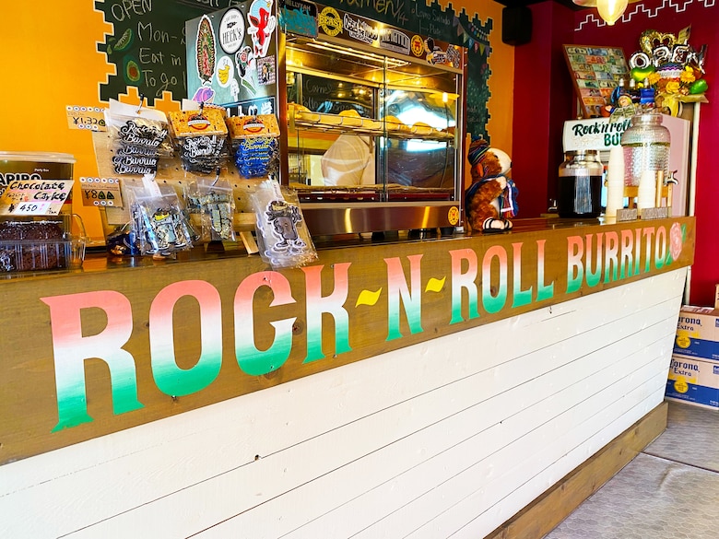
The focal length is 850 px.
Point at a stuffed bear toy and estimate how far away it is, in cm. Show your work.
Location: (489, 189)
Endpoints: (485, 140), (493, 231)
Apparent size = √((493 − 485)² + (231 − 140)²) = 91 px
Actual size ≈ 27.9 cm
Distance = focal length × actual size ÷ apparent size = 850 × 27.9 ÷ 91 = 260.6 cm
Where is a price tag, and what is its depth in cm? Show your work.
Location: (101, 192)
Endpoints: (80, 187), (122, 196)
Apparent size = √((122 − 80)² + (196 − 187)²) = 43 px
Actual size ≈ 8.6 cm
Distance = focal length × actual size ÷ apparent size = 850 × 8.6 ÷ 43 = 170.0 cm
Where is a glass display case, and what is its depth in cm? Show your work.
Location: (374, 132)
Endpoints: (343, 14), (402, 228)
Apparent size = √((402 − 343)² + (228 − 14)²) = 222 px
Actual size ≈ 61.2 cm
Distance = focal length × actual size ÷ apparent size = 850 × 61.2 ÷ 222 = 234.3 cm
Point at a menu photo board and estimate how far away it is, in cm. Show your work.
Location: (595, 75)
Endpoints: (595, 46), (595, 117)
Apparent size = 117 − 46 = 71 px
Actual size ≈ 37.7 cm
Distance = focal length × actual size ÷ apparent size = 850 × 37.7 ÷ 71 = 451.3 cm
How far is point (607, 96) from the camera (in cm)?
453.2
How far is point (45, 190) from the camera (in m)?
1.606
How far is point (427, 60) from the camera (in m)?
2.363
